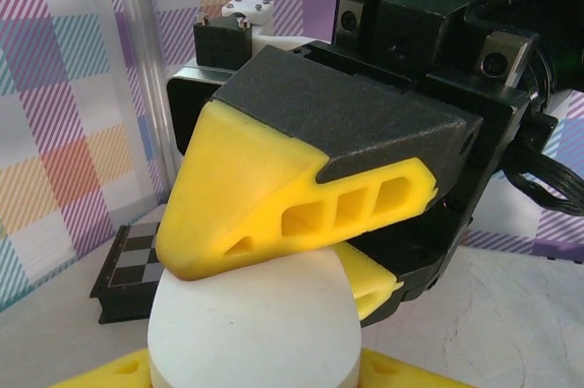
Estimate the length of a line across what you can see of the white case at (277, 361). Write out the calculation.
Real size ≈ 3.5 cm
Edge pixels: (152, 379), (360, 350)
Size in the image = √((360 − 152)² + (379 − 350)²) = 210 px
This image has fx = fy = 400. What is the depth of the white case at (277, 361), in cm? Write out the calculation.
Distance from the camera = focal length × real size / size in the image = 400 × 3.5 / 210 = 6.7 cm
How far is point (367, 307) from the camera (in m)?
0.123
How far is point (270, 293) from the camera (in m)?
0.076
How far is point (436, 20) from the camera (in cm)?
9.8
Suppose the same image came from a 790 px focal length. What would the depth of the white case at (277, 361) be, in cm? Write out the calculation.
Distance from the camera = focal length × real size / size in the image = 790 × 3.5 / 210 = 13.2 cm
